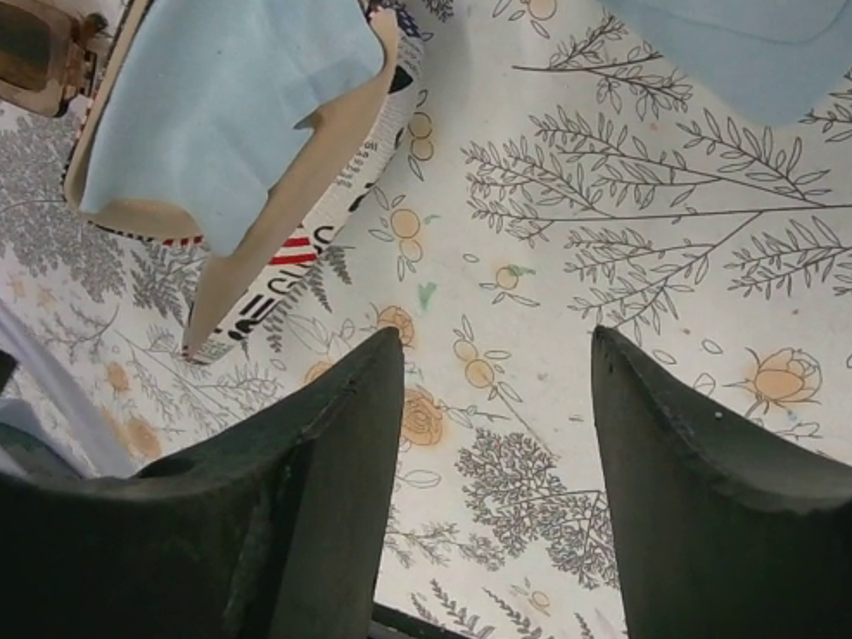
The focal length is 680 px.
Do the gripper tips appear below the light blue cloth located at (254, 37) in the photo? yes
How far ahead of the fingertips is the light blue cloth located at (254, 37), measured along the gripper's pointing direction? roughly 0.120 m
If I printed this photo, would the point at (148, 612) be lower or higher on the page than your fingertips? lower
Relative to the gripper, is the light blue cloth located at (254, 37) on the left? yes
